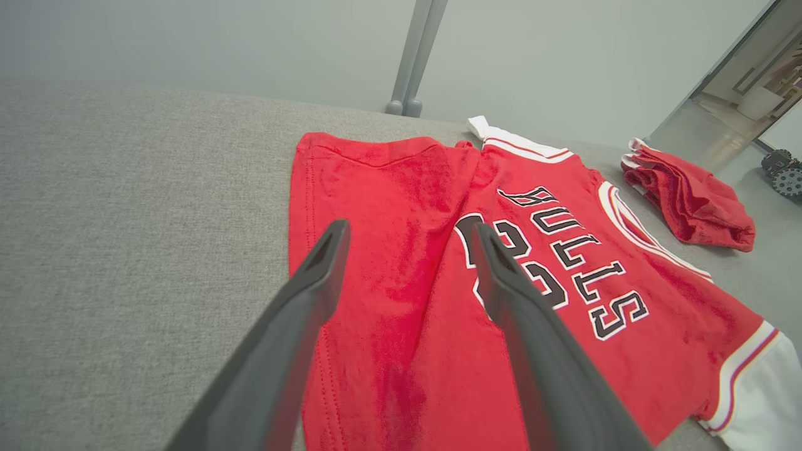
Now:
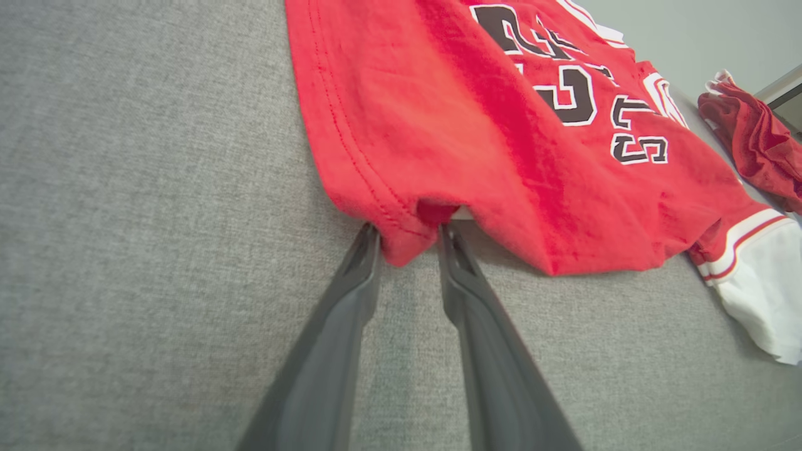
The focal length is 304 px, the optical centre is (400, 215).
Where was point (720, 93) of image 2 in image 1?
[638, 164]
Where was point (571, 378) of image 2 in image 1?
out of view
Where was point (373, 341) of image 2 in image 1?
out of view
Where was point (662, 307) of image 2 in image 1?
out of view
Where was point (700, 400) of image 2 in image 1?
out of view
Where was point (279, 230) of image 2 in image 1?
out of view
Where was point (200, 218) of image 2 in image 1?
out of view
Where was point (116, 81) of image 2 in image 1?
out of view
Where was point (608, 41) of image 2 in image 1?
[520, 156]
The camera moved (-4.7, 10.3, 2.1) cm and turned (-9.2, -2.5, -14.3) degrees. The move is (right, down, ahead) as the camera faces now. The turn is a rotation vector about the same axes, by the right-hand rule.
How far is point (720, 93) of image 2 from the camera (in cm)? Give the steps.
In image 1: (638, 164)
Lens distortion: too large to triangulate
Depth ≈ 34.9 cm
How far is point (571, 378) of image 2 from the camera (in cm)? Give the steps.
In image 1: out of view, so can't triangulate
Depth ≈ 13.1 cm
